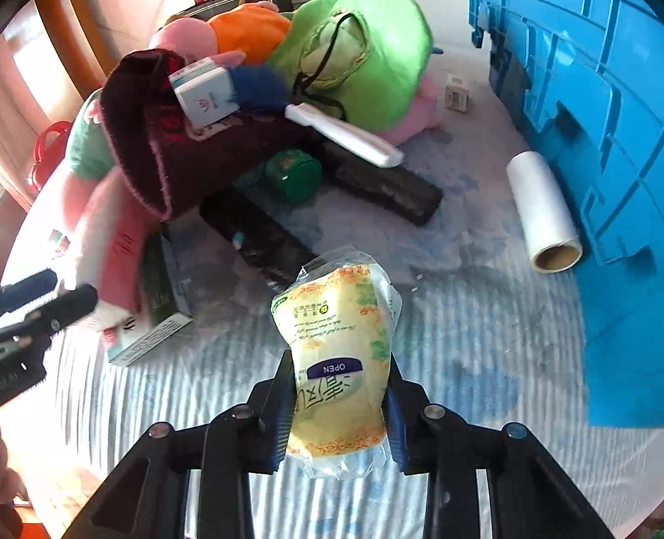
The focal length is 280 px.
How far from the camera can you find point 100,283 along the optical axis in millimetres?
148

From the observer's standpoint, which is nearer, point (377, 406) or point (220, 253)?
point (377, 406)

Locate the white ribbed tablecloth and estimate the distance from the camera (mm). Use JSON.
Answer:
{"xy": [473, 389], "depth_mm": 148}

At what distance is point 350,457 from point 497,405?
111mm

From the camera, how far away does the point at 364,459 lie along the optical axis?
0.10 metres

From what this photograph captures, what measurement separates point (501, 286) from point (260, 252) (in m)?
0.17

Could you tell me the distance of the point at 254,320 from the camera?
18.9 centimetres

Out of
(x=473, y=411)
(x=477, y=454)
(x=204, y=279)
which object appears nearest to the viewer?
(x=477, y=454)

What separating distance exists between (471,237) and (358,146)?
0.12 m

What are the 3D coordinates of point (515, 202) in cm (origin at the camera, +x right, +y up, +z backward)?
(15.7, 6.0, -19.9)

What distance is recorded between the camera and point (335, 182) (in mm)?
229

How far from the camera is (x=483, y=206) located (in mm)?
203

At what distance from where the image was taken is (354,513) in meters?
0.12

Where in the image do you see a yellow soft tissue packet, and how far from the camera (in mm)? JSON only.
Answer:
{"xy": [341, 344], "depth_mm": 99}

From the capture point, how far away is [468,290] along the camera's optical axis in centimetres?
17.5

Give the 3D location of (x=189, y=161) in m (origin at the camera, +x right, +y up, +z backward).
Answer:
(-0.093, 0.072, -0.157)

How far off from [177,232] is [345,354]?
8.31 inches

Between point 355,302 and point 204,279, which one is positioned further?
point 204,279

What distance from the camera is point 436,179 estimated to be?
224 mm
